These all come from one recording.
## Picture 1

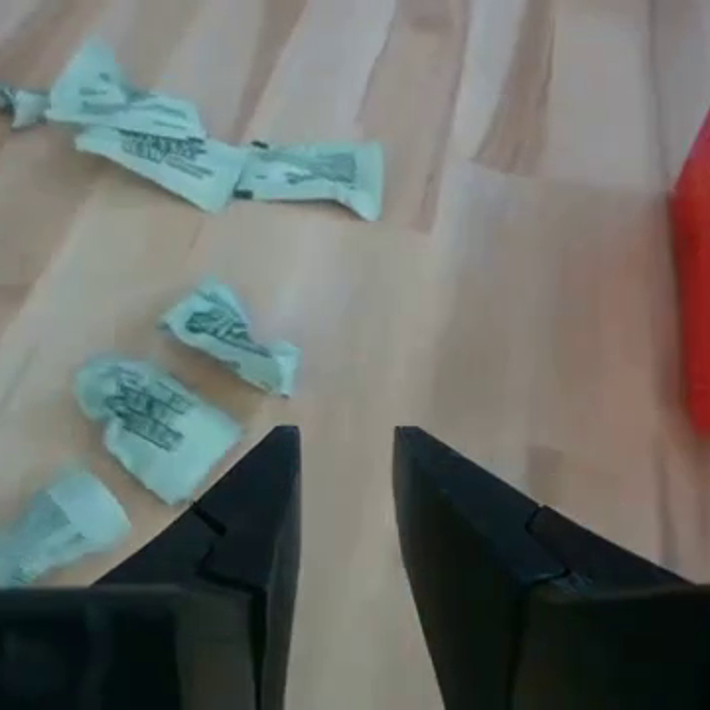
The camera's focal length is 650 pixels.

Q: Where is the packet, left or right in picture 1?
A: Left.
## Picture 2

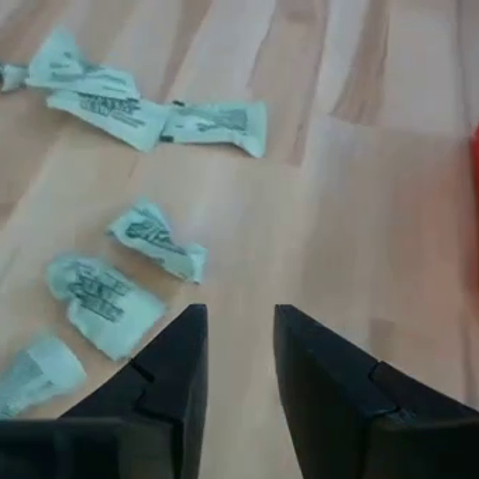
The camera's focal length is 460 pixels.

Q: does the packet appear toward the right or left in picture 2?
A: Left.
